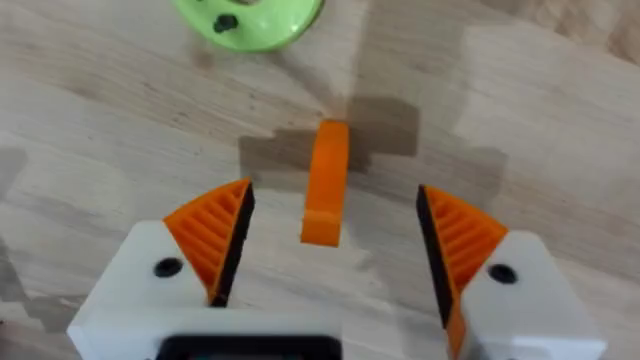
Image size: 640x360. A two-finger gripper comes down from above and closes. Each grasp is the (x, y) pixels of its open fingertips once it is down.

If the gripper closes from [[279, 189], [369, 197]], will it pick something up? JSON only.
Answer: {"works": true}

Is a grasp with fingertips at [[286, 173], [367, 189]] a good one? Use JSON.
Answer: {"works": true}

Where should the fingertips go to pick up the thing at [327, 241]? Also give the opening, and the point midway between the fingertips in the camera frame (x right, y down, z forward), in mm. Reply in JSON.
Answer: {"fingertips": [[289, 178], [363, 188]], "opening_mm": 42, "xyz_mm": [1, 5, 202]}

